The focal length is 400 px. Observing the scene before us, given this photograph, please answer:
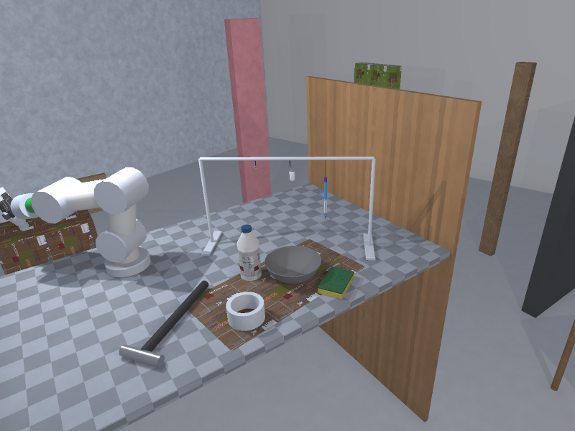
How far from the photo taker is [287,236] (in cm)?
146.1

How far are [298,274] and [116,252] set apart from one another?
56.5 cm

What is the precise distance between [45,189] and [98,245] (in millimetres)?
217

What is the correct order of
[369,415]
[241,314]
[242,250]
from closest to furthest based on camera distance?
[241,314] → [242,250] → [369,415]

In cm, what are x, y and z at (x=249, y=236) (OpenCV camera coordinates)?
(-11.1, 6.2, 117.6)

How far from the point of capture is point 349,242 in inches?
55.31

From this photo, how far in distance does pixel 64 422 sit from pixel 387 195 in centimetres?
118.3

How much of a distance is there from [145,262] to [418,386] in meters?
1.204

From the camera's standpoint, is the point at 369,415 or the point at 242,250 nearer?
the point at 242,250

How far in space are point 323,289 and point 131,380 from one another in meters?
0.535

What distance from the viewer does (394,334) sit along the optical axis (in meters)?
1.702

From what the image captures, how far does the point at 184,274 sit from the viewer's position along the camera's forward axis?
50.17 inches

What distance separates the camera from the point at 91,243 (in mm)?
2285

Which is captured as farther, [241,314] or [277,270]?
[277,270]

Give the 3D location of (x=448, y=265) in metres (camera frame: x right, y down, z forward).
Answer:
(0.542, 0.168, 1.352)

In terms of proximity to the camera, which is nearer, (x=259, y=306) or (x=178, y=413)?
(x=259, y=306)

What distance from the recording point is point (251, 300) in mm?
1094

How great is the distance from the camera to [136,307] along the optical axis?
1.137m

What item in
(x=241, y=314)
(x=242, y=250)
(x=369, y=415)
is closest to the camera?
(x=241, y=314)

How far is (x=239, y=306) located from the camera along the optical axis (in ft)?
3.604

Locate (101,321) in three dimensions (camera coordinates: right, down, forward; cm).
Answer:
(-50.4, 28.8, 108.8)

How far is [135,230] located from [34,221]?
4.499 feet

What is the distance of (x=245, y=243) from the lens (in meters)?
1.173
